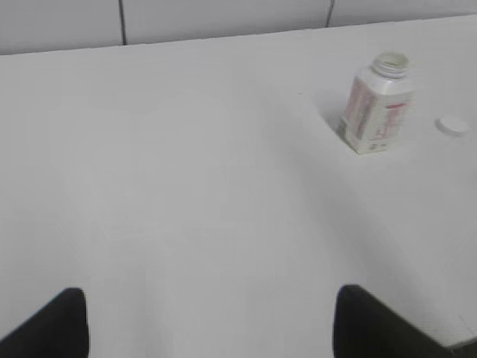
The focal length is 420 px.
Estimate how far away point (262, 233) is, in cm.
45.9
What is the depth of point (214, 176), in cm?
51.8
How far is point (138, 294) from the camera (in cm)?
40.2
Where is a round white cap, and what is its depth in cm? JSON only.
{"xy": [455, 127], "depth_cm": 59.5}
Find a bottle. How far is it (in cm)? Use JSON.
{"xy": [382, 92], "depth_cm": 49.8}
